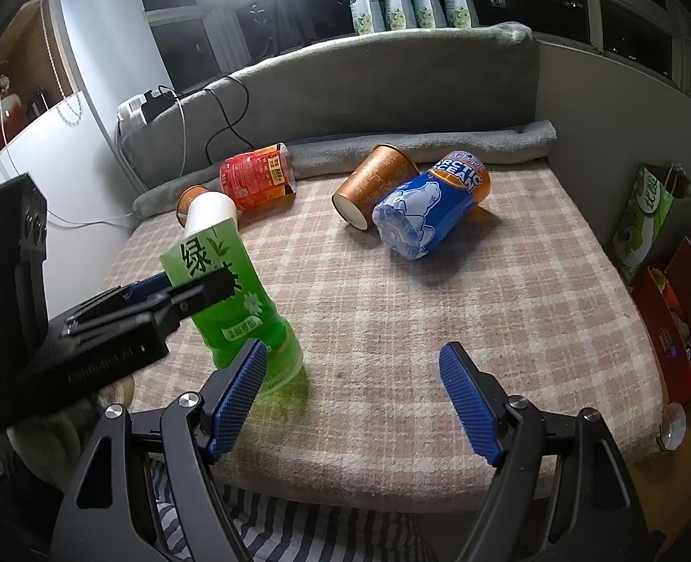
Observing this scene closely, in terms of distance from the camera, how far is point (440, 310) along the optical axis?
0.711 ft

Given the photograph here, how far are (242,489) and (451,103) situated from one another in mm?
514

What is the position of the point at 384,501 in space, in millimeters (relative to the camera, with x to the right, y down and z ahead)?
(25, 148, 144)

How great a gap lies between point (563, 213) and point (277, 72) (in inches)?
17.02

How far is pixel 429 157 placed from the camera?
34.3 centimetres

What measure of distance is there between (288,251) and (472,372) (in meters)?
0.26

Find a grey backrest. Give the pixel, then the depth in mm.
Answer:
[349, 83], 333 mm

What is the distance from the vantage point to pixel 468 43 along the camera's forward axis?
0.819ft

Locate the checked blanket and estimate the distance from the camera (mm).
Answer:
(394, 311), 228 mm

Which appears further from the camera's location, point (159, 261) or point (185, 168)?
point (185, 168)

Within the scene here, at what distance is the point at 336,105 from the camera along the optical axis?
1.196ft

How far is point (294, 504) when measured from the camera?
0.16 meters

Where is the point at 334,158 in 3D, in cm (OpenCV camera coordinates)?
(-1.6, -17.7, 38.0)

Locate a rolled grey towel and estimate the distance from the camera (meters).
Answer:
(440,142), 0.325 meters

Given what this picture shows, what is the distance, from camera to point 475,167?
9.50 inches

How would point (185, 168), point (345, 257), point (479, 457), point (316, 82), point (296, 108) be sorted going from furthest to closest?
point (185, 168) → point (296, 108) → point (316, 82) → point (345, 257) → point (479, 457)

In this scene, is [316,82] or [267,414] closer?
[267,414]

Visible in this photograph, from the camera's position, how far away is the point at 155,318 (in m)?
0.10

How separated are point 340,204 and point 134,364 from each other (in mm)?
249

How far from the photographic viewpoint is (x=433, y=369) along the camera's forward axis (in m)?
0.19
